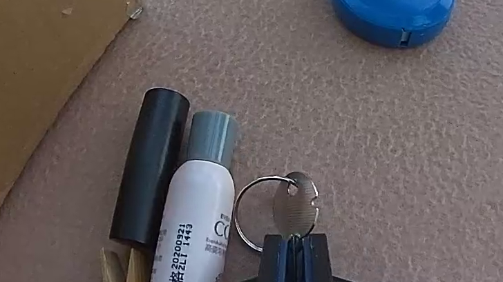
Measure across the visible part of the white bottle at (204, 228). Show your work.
Actual size ≈ 2.0 cm
Edge pixels: (162, 222), (229, 233)
Size in the image = √((229 - 162)² + (233 - 222)²) = 68 px
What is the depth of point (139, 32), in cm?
16.4
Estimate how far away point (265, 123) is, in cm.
14.6
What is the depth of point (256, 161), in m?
0.140
